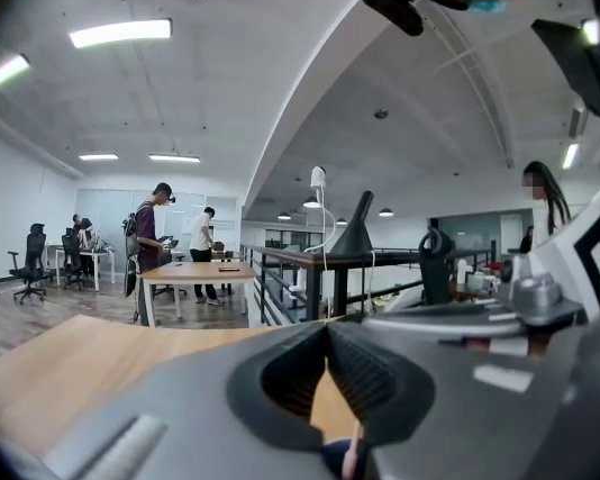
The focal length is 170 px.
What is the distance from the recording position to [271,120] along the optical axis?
3178 mm

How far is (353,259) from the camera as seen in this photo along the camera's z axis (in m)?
0.81

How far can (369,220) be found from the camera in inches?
258.92

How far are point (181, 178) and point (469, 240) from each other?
869.9cm

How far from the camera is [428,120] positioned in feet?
7.60

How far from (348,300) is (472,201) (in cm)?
550.7

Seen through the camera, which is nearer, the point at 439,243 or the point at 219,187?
the point at 439,243

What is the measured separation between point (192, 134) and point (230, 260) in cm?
331.3

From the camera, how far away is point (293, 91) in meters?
1.01

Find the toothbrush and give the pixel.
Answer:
(348, 462)

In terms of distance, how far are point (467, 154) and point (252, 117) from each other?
528.8 centimetres

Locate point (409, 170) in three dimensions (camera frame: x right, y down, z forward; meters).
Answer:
(3.243, -2.126, 4.252)

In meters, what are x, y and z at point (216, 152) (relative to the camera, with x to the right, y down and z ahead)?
(-2.453, -2.492, 4.405)

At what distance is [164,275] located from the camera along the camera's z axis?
1225mm

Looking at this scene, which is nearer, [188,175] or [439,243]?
[439,243]

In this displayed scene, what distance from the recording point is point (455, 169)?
362.3 centimetres

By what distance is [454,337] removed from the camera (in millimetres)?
57

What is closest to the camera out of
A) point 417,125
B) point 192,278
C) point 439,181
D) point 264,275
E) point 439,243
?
point 439,243
